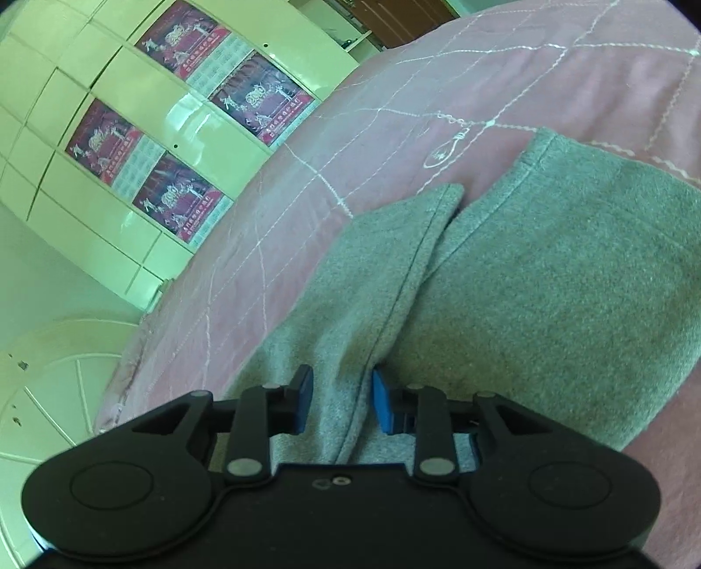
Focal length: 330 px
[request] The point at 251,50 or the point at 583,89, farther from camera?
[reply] the point at 251,50
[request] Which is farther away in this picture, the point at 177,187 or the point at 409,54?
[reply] the point at 177,187
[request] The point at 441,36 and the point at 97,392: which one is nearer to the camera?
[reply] the point at 441,36
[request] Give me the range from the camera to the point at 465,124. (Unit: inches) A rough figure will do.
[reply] about 10 inches
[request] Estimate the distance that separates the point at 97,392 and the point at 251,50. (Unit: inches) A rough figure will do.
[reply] about 75 inches
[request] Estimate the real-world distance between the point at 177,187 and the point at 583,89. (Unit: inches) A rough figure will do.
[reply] about 75 inches
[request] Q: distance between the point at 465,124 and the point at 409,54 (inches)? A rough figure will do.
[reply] about 19 inches
